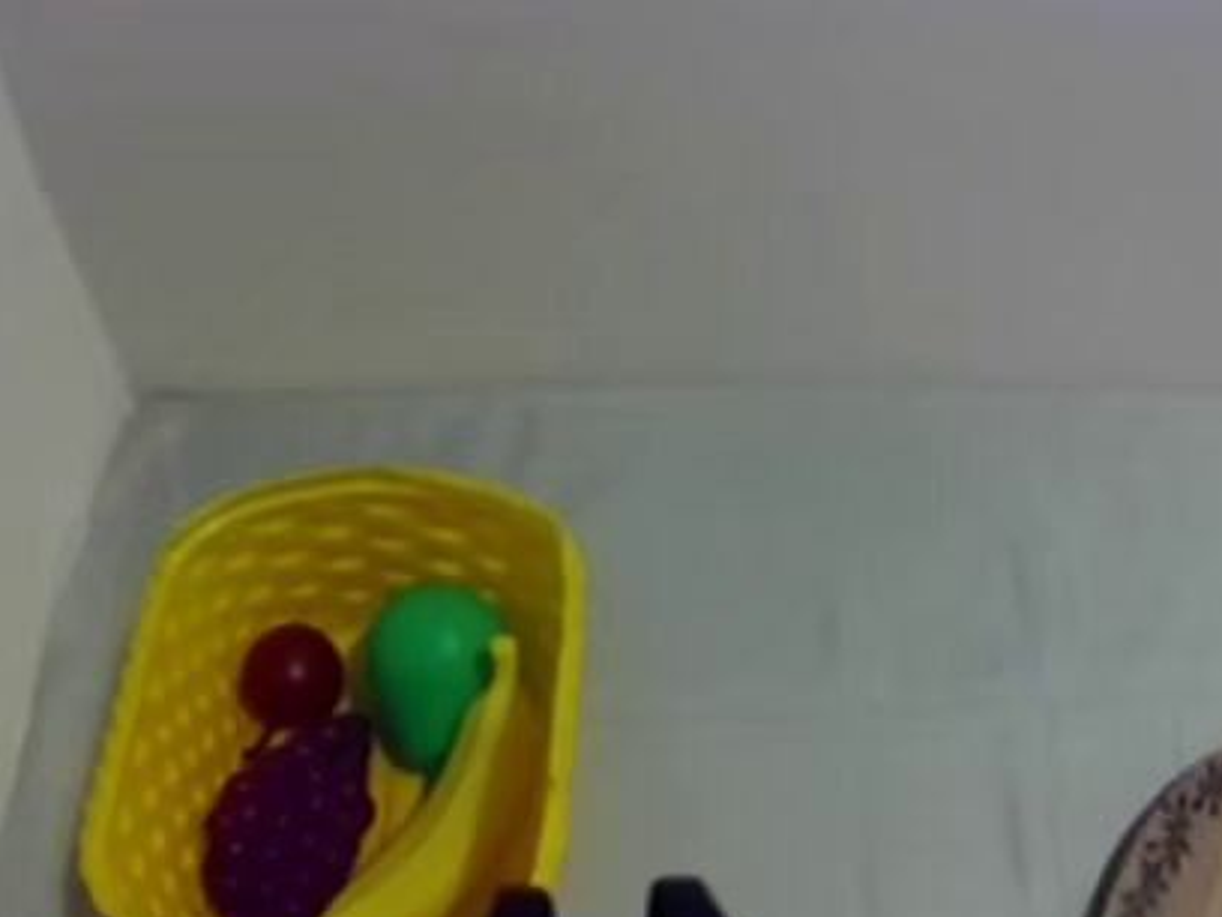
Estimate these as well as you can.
The real-world width of the small red fruit located at (292, 666) is close to 0.05 m.
The grapes located at (286, 843) lies at a distance from the pear located at (426, 666) of about 0.10 m.
The depth of the banana located at (420, 843) is 0.47 m.
